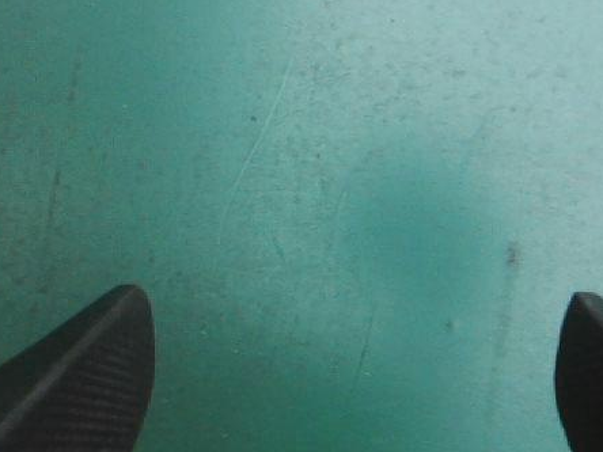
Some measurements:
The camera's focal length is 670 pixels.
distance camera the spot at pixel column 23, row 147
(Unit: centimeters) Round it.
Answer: It's about 30cm away.
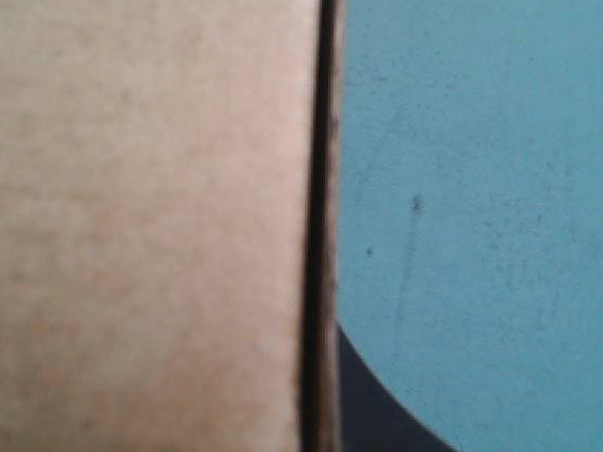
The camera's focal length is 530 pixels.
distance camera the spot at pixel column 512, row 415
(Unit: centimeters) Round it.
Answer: It's about 26cm away.
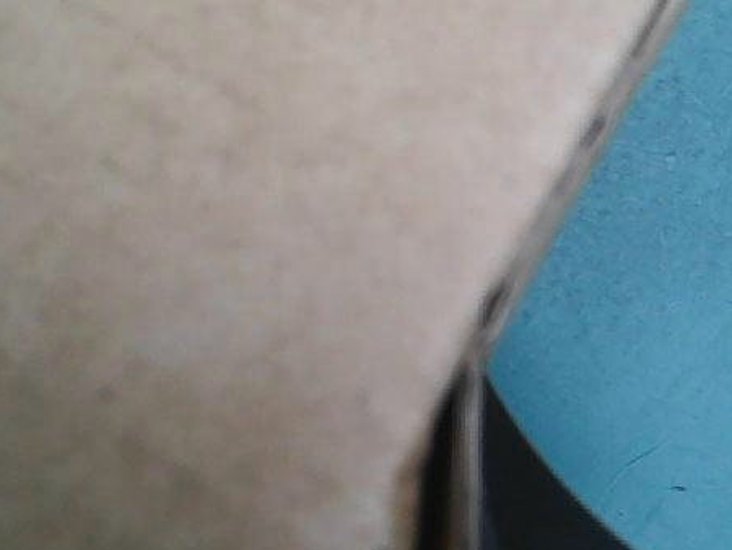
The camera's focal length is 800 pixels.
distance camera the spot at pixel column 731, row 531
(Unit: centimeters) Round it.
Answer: It's about 23cm away.
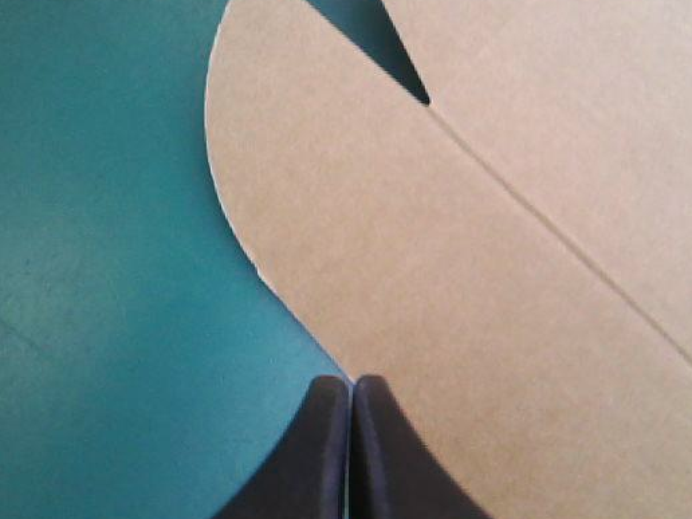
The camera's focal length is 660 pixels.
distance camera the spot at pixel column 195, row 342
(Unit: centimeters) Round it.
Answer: It's about 28cm away.
